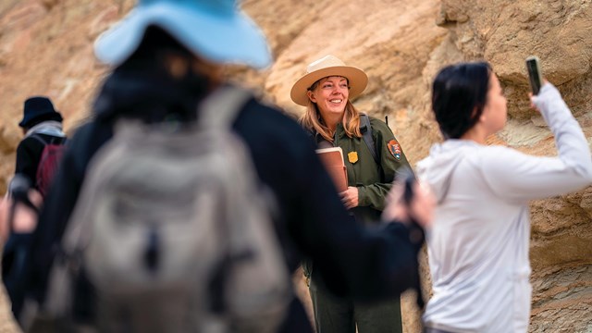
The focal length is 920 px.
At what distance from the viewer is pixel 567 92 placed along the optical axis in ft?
18.6

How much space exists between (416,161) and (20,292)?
16.5 feet

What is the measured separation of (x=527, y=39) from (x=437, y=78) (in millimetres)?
2752

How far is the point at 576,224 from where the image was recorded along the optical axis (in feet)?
18.3

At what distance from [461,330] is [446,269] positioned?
0.75ft

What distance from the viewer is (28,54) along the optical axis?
13328mm

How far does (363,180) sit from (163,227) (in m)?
3.40

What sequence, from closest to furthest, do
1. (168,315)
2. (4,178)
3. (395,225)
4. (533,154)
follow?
(168,315), (395,225), (533,154), (4,178)

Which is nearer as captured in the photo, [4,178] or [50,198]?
[50,198]

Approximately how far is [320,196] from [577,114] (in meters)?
3.91

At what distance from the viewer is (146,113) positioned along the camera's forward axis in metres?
1.99

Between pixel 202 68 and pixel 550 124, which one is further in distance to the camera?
pixel 550 124

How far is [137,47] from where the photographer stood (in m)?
2.04

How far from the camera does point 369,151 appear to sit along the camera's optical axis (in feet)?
17.3

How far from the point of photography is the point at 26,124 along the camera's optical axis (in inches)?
184

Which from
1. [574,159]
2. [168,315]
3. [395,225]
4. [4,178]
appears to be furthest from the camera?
[4,178]

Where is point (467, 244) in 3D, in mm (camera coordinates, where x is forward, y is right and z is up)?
(3117, 582, -265)

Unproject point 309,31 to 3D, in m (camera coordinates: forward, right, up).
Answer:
(9.24, 0.13, 1.35)

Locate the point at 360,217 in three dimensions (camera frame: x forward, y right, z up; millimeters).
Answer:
(5164, 361, -289)

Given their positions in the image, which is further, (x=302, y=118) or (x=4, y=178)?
(x=4, y=178)

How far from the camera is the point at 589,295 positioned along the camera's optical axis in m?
5.57

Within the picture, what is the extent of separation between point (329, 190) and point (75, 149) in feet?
1.99

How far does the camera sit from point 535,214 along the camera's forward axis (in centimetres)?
564
